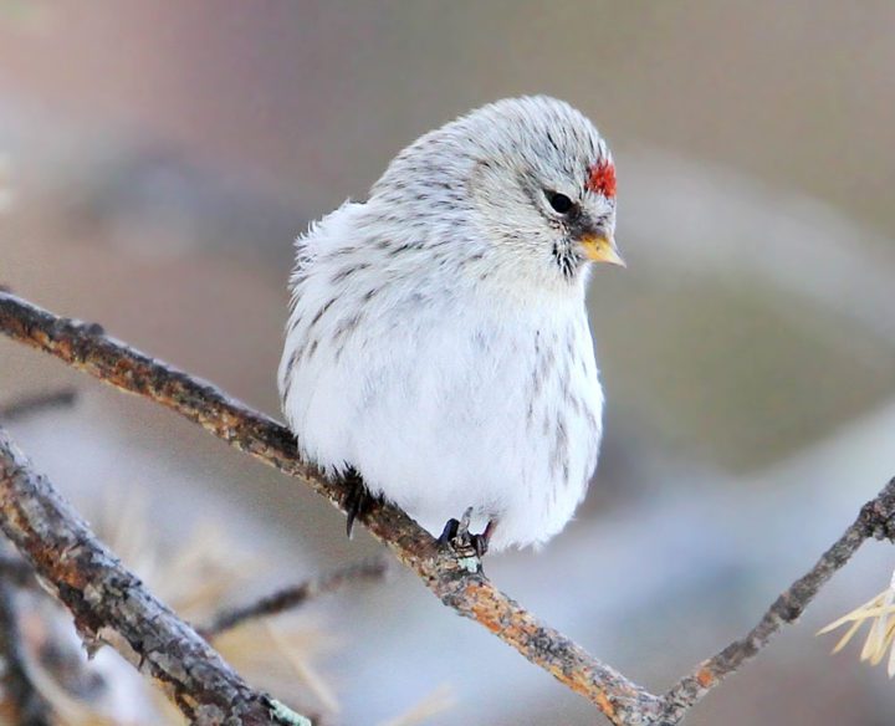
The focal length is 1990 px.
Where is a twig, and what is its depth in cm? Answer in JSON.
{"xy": [296, 594], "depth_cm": 39.9}
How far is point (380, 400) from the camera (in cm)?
45.5
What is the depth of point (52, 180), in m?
0.574
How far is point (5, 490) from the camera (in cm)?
37.0
